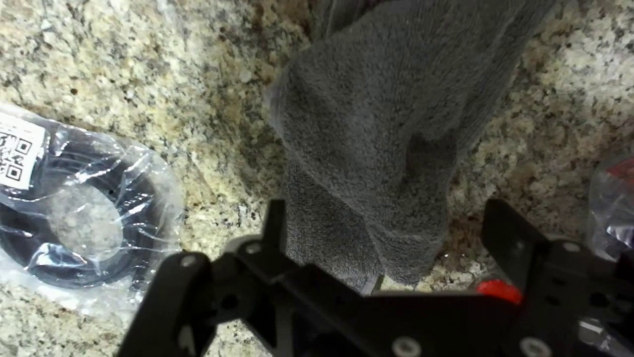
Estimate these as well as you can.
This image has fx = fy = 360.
What distance is the speckled granite counter at (212,114) from the camera at, in millimeters? A rough figure will do. Answer in JSON.

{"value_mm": 283}

Of the two, the grey towel at (366,114) and the black coil at (89,198), which is closest to the camera? Answer in JSON.

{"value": "grey towel"}

Depth estimate for the spot at pixel (407,53), please. (in millimeters) A rough figure will do. Answer in JSON.

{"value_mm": 179}

Looking at this photo, is the spot at pixel (214,308) or the spot at pixel (8,226) farther from where the picture was taken? Answer in JSON.

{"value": "spot at pixel (8,226)"}

Which is the more faraway one, the spot at pixel (371,268) or the spot at pixel (564,300)? Answer in JSON.

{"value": "spot at pixel (371,268)"}

What's the front-to-back distance from the spot at pixel (300,148) to the spot at pixel (579,192), relative to the camera, in millimeters? A rough figure will do. Answer in JSON.

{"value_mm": 82}

